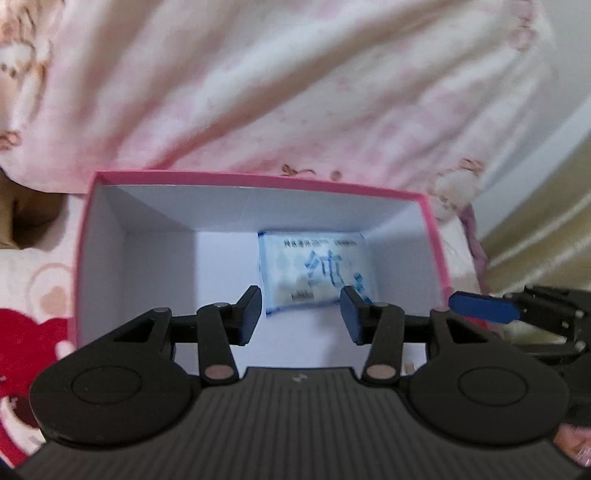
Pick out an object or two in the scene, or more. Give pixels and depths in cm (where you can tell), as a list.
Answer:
- bed cover (33, 332)
- box (259, 183): 18.9 cm

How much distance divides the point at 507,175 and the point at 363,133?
29.67 inches

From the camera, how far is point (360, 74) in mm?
186

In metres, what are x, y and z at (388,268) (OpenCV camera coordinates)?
(0.096, 0.038, 0.290)

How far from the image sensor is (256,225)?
255 mm

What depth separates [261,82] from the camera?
6.77 inches

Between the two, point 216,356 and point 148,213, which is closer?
point 216,356

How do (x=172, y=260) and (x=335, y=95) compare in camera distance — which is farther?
(x=172, y=260)

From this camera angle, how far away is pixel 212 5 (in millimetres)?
120

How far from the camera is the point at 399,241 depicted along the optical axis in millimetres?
277

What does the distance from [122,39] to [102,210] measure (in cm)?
12.1

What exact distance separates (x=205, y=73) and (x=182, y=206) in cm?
10.1

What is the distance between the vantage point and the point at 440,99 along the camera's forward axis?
0.680ft

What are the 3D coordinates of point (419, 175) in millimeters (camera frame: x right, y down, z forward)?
(126, -61, 270)

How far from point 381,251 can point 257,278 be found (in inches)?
5.51

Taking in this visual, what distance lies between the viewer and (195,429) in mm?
42

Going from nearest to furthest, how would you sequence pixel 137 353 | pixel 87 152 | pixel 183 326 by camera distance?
pixel 137 353
pixel 183 326
pixel 87 152

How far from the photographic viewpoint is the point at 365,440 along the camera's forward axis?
0.041 metres
